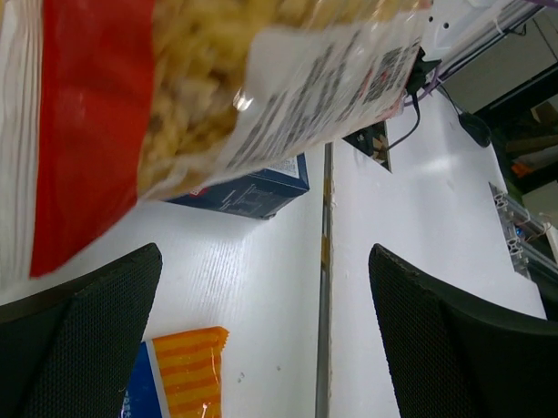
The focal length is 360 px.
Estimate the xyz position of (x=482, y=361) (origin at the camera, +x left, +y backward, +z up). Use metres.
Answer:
(-0.039, -0.067, -0.029)

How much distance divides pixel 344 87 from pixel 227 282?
0.240 meters

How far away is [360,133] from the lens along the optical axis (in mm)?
570

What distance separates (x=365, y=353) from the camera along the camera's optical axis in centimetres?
38.8

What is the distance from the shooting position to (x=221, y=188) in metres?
0.319

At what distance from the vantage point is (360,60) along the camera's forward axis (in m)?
0.129

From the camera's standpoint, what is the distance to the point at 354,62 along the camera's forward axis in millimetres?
126

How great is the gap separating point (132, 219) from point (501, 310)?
0.284m

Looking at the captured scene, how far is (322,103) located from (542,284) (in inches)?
35.12

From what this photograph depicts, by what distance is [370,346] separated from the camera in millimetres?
398

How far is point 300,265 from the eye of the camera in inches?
15.47

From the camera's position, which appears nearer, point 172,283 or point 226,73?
point 226,73

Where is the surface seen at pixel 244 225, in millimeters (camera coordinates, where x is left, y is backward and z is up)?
(36, -371, -17)

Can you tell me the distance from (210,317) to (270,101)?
248 millimetres

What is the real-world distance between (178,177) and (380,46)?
0.091 metres

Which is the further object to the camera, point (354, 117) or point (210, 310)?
point (210, 310)

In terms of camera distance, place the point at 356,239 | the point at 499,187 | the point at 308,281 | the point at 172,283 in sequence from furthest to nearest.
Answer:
1. the point at 499,187
2. the point at 356,239
3. the point at 308,281
4. the point at 172,283

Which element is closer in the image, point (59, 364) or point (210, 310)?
point (59, 364)

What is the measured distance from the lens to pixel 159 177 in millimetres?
94

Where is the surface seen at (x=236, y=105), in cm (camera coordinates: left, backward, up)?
(1.1, -9.1, 2.6)

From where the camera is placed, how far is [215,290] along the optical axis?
320 mm

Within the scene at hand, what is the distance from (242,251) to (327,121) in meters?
0.236

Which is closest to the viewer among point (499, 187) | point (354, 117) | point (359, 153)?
point (354, 117)
